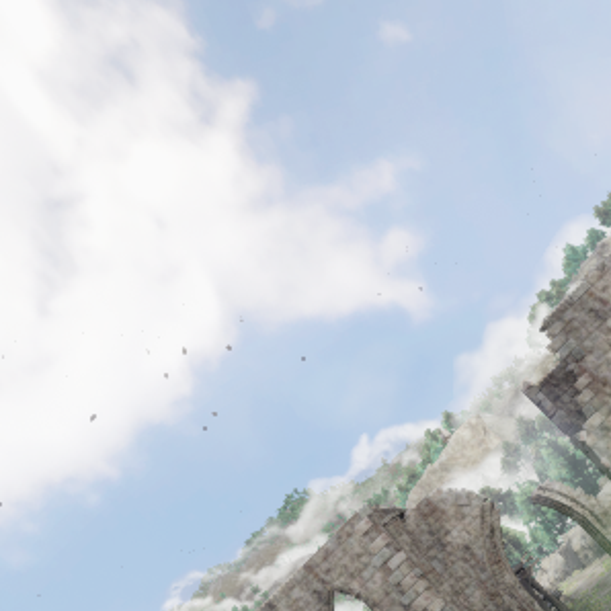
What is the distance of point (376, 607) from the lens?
836 inches

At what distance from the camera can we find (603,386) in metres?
20.6

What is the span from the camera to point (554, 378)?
2676 centimetres

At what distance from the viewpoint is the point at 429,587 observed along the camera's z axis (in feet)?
67.7
